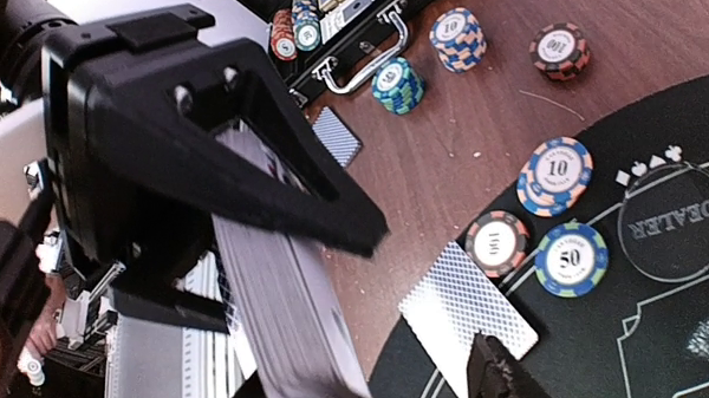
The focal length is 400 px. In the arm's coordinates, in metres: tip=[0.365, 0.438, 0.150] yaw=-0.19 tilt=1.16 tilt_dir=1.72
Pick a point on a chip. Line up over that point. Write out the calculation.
Chip: pixel (572, 252)
Going straight down, the gripper lands at: (389, 357)
Error right in the picture ≈ 0.026 m
Error up in the picture ≈ 0.054 m
Picture right, in the arm's axes = (cos(yaw), sin(yaw)) = (cos(-0.19), sin(-0.19)) = (0.982, -0.189)
Picture up, in the arm's axes = (-sin(yaw), cos(yaw)) = (0.189, 0.982)
Move = error right · picture right + error up · picture up = 0.026 · (0.982, -0.189) + 0.054 · (0.189, 0.982) = (0.036, 0.048) m
Goal = tip + move = (0.365, 0.438) + (0.036, 0.048) = (0.401, 0.486) m
Length of the move = √(0.036² + 0.048²) = 0.060 m
Lined up before moving (within 0.02 m)? 0.060 ≥ 0.02, so no
